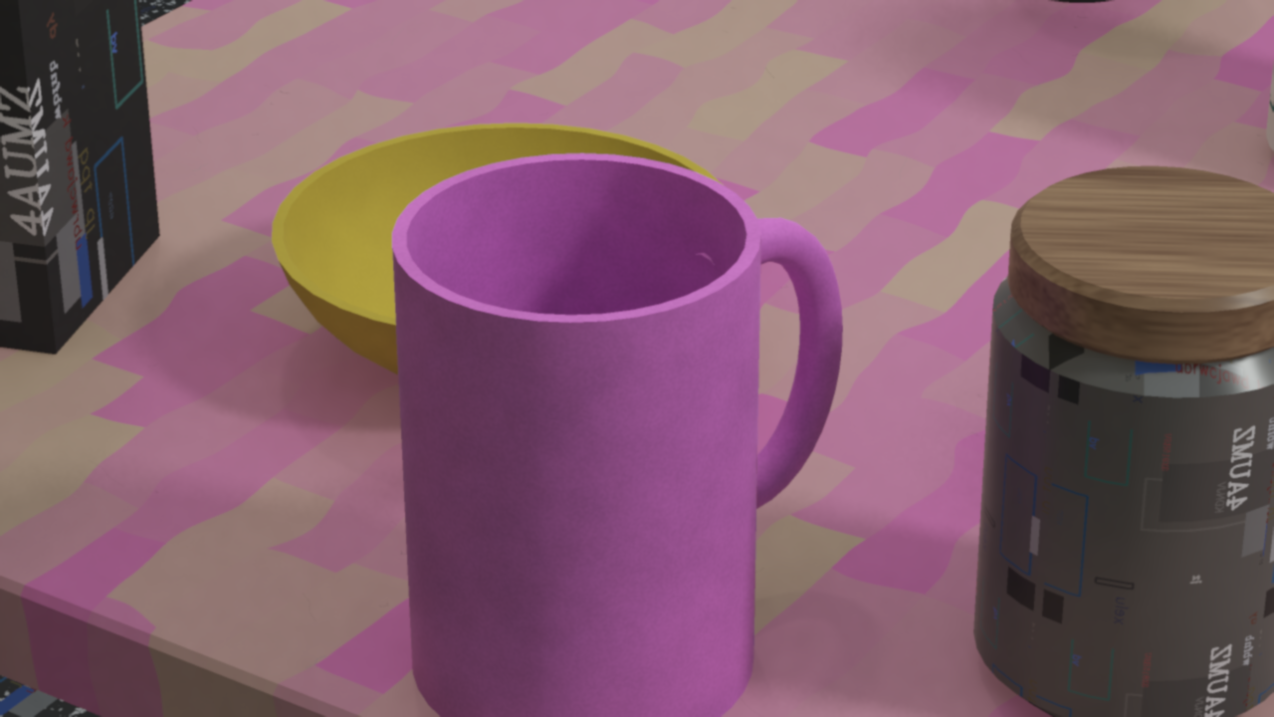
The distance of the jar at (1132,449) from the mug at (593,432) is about 0.110 metres.
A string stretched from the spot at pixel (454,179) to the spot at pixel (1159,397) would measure 0.159 metres.
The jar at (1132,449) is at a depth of 0.640 metres.
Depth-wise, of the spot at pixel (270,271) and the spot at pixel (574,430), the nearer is the spot at pixel (574,430).
